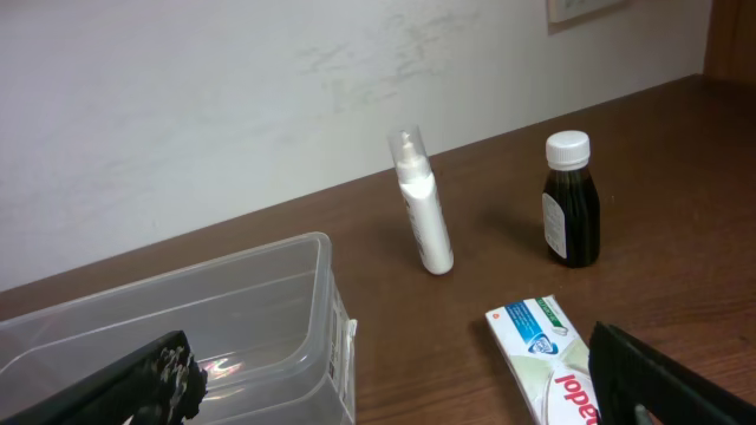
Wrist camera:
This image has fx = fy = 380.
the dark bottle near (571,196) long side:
4.5 inches
